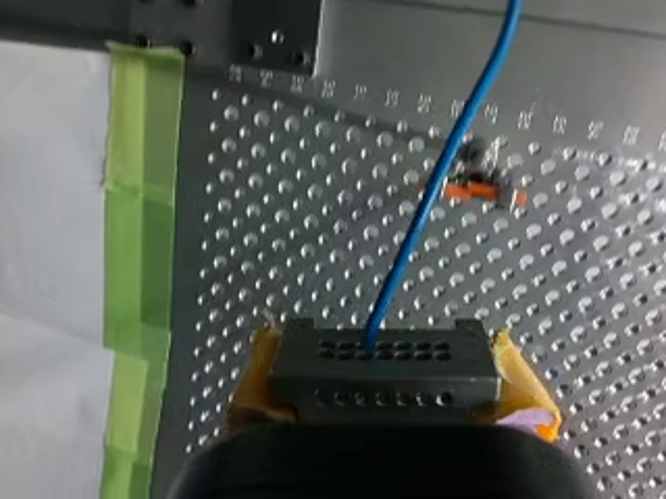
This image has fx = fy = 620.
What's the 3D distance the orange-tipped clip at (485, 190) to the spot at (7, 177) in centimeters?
roughly 37.1 centimetres

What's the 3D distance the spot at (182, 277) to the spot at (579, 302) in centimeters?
roughly 26.5 centimetres

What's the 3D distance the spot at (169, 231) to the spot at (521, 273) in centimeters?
roughly 23.6 centimetres

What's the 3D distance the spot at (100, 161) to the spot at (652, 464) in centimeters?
roughly 41.7 centimetres

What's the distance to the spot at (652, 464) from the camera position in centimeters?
39.2 centimetres or so.

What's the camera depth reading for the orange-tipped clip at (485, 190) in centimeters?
Roughly 22.2 centimetres from the viewpoint.

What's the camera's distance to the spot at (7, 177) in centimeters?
The depth is 46.1 centimetres.

